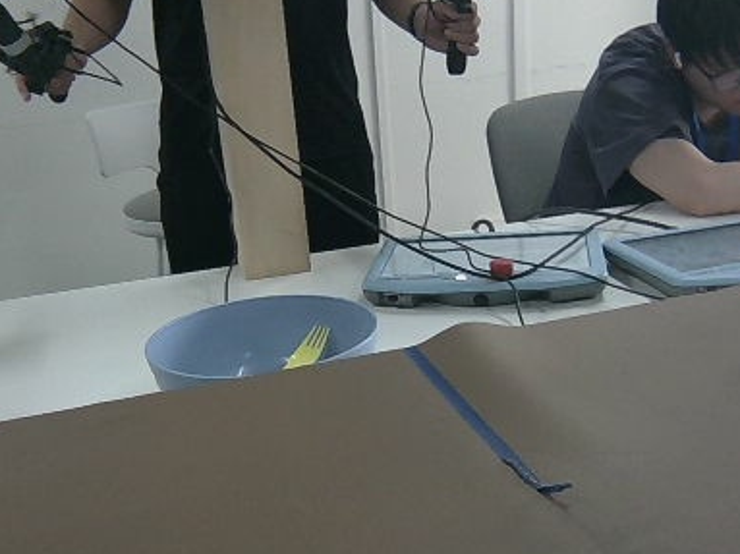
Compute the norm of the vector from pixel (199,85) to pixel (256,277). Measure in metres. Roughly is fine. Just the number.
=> 0.3
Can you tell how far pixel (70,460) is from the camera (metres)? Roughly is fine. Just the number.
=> 0.6
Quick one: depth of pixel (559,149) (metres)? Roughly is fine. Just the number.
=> 1.8
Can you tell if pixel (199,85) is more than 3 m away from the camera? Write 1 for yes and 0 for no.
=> 0
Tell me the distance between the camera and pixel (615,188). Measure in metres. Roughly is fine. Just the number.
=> 1.5
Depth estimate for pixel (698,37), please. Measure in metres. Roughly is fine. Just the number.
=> 1.4
